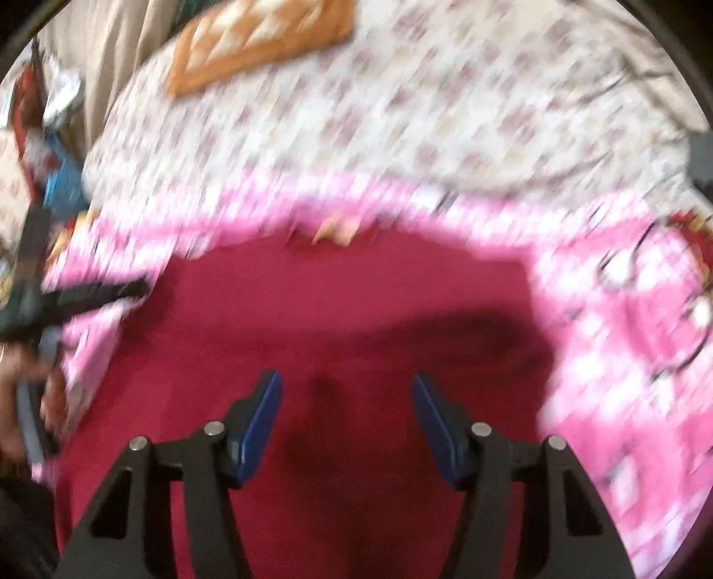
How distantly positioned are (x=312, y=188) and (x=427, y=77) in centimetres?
24.0

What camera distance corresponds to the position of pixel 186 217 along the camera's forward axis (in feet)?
1.28

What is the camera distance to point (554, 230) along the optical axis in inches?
9.78

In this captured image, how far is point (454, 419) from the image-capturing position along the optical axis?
0.259 feet

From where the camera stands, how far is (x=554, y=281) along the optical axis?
0.21 m

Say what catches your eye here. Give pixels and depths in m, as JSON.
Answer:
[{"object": "small tan neck label", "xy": [337, 232], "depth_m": 0.307}]

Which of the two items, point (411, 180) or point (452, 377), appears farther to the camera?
point (411, 180)

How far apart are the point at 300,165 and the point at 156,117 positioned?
0.43 metres

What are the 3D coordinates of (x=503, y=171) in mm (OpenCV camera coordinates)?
(198, -165, 269)

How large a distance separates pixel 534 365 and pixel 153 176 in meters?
0.70

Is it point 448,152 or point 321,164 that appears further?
point 321,164

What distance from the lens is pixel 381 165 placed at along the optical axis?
31.0cm

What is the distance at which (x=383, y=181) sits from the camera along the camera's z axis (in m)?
0.30

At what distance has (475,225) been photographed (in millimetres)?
289

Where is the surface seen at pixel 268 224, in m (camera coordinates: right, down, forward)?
(-0.105, -0.111, 0.357)

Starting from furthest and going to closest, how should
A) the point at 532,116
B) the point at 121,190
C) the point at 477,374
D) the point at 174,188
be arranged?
the point at 121,190, the point at 174,188, the point at 532,116, the point at 477,374

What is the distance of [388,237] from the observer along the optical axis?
0.28m

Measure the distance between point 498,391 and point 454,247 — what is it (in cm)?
15.8
